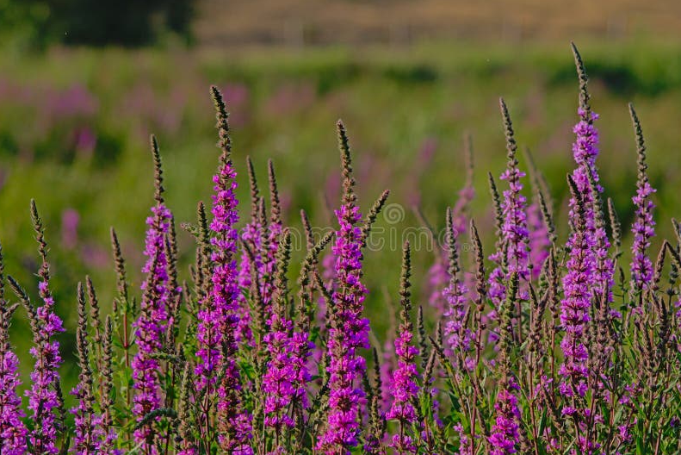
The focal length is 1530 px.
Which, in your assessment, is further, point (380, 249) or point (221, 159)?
point (380, 249)

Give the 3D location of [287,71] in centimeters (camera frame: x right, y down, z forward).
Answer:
(-141, -416, 4103)

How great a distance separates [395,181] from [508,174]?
16.6 metres

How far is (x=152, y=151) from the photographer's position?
6543 millimetres

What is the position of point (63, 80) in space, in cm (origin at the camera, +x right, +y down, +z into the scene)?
(-565, -299, 3122)

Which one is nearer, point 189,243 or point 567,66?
point 189,243

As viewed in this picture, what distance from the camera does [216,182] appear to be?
6199 millimetres

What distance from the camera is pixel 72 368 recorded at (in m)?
15.6

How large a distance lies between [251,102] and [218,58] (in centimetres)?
1032

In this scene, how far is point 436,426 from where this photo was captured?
6235mm

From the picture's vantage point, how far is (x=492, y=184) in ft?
22.6

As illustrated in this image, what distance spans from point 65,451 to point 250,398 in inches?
43.5

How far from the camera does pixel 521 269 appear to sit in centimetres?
718

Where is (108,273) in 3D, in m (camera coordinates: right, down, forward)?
(-2.78, 0.55, 18.41)

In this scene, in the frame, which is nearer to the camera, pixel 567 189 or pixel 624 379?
pixel 624 379

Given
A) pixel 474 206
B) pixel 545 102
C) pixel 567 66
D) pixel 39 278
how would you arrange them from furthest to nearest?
1. pixel 567 66
2. pixel 545 102
3. pixel 474 206
4. pixel 39 278

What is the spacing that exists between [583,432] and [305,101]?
26877mm

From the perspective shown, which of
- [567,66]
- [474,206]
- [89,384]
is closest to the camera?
[89,384]

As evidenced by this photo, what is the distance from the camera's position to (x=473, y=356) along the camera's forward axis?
27.3ft

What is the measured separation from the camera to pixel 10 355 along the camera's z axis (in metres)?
5.71

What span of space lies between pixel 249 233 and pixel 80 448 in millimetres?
1994

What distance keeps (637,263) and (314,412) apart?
180 cm

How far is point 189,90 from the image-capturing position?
1230 inches
